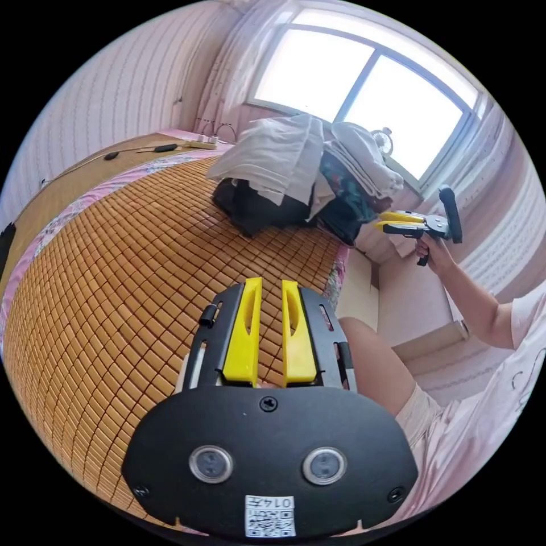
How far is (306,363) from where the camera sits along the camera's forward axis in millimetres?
65

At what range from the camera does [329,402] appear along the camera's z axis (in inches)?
1.76

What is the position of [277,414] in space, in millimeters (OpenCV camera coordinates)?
(0, 45, 42)

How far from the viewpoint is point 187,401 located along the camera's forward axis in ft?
0.138

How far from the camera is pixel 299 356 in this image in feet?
0.224

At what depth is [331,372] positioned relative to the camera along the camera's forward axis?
60 mm

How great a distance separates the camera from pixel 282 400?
4.6 cm

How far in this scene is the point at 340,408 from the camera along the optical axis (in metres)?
0.043

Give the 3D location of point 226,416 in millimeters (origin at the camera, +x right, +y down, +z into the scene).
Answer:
(-17, 46, 40)

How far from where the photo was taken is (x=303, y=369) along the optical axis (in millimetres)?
63

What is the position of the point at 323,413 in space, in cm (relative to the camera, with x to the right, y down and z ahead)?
(1.6, 4.6, 4.2)

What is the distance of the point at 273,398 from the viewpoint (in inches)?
1.87
